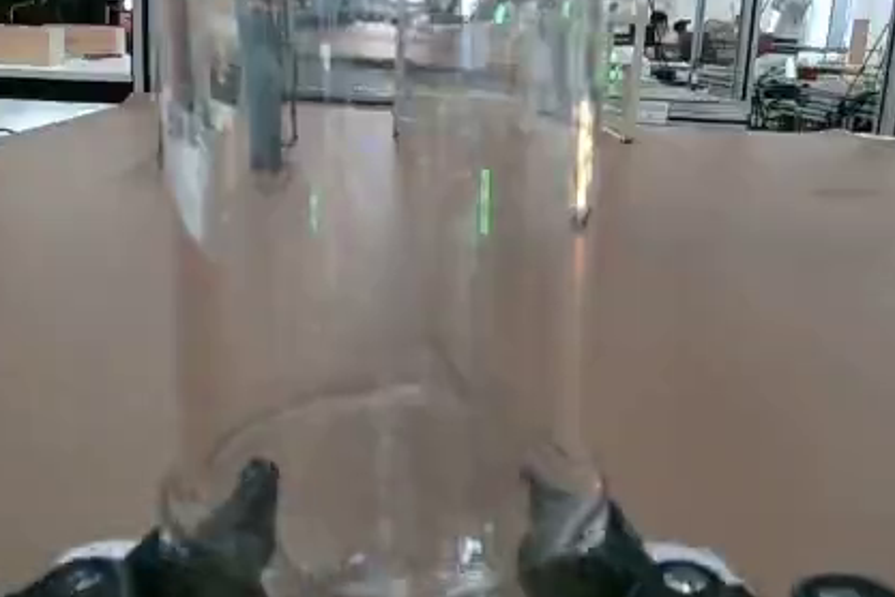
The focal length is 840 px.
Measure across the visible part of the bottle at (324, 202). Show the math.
Physical size ~ 4.9 cm
Opposite edges: (174, 202), (591, 202)
Apparent size = 591 - 174 = 417 px
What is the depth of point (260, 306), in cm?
9.3
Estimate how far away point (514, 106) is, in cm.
9.2
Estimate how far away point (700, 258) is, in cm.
52.4
